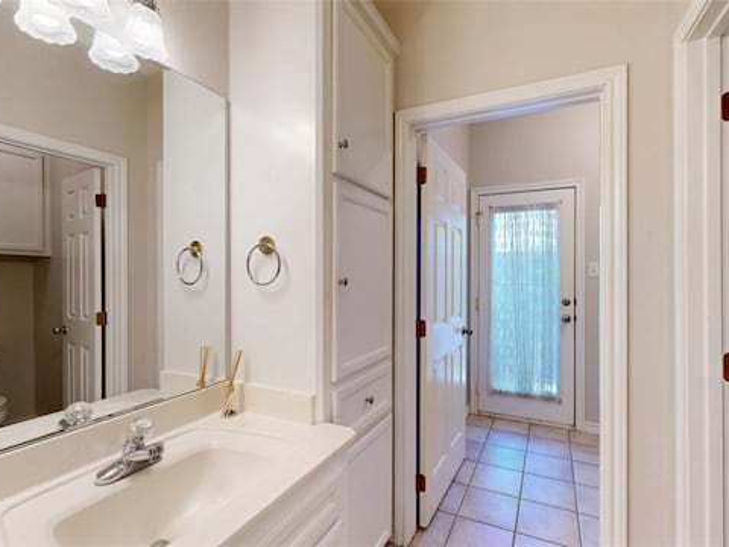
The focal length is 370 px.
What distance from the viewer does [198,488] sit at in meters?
1.07

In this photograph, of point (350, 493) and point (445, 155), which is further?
point (445, 155)

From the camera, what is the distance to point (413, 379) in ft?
5.81

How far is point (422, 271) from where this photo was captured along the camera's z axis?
182 cm

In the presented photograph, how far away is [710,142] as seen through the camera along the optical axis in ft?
3.58

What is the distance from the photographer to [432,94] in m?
1.68

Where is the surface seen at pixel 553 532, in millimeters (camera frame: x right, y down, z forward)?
(951, 1293, 1761)

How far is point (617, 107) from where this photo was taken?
130 centimetres

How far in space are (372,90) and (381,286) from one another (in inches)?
32.8

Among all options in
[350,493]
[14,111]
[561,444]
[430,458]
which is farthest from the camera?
[561,444]

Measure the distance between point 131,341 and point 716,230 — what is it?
1862 mm

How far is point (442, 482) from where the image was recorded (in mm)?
2025

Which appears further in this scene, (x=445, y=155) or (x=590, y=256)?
(x=590, y=256)

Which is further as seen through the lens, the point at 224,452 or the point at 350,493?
the point at 350,493

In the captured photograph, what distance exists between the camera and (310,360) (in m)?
1.24

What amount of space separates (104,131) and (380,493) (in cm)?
164

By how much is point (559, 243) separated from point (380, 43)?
85.5 inches

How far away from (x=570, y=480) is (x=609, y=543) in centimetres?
98

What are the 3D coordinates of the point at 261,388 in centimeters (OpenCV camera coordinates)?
(-35, 40, 132)

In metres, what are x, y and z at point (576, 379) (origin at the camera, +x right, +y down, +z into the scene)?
(1.75, 0.87, 2.88)

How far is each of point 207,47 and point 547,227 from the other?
2.68 m

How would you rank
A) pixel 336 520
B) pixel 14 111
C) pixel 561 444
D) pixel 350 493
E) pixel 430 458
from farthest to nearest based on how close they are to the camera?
pixel 561 444 > pixel 430 458 > pixel 350 493 > pixel 336 520 > pixel 14 111

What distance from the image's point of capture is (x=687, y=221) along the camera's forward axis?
1.13 meters
